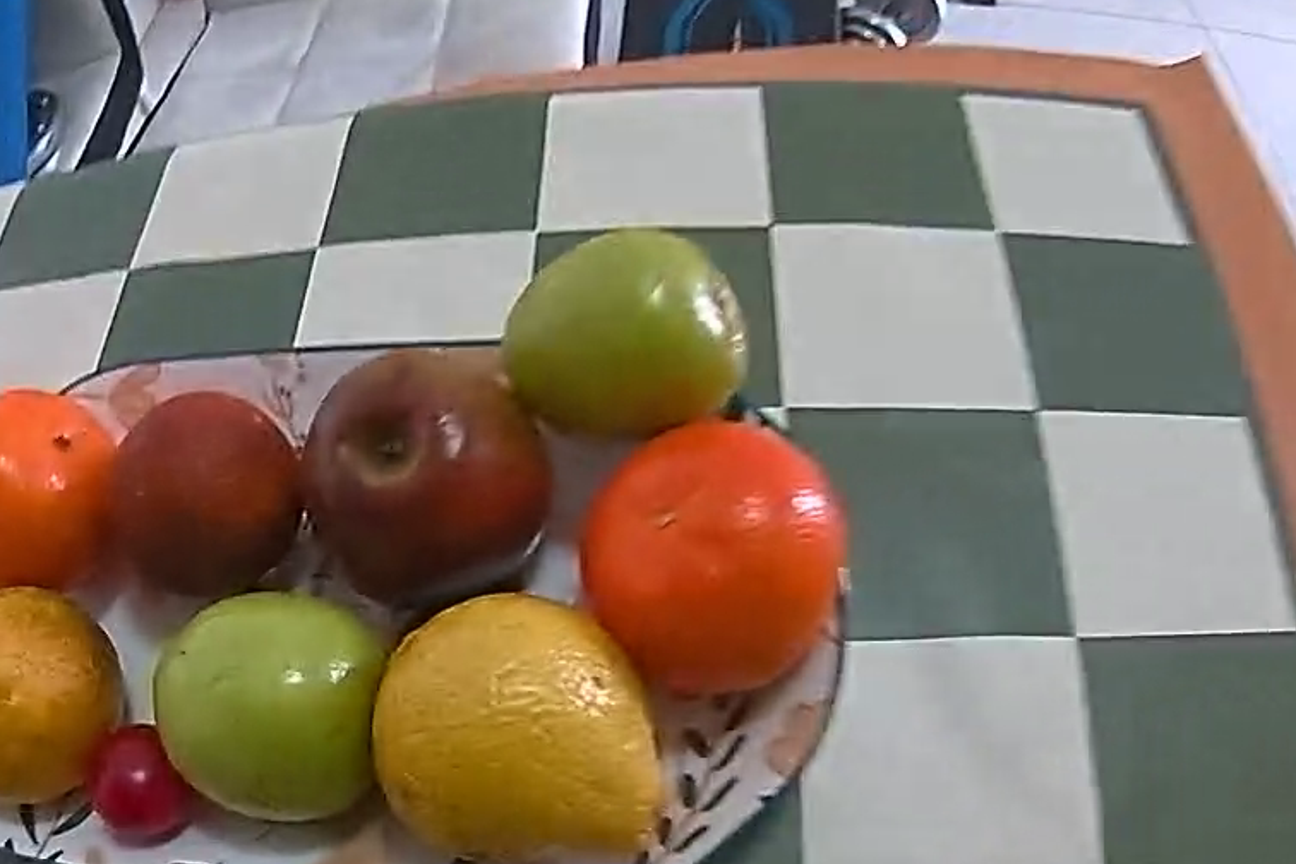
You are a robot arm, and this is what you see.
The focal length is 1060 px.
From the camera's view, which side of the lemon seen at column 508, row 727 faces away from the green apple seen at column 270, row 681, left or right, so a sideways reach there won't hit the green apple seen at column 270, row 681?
Right
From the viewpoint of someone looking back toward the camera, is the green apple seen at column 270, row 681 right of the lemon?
Yes
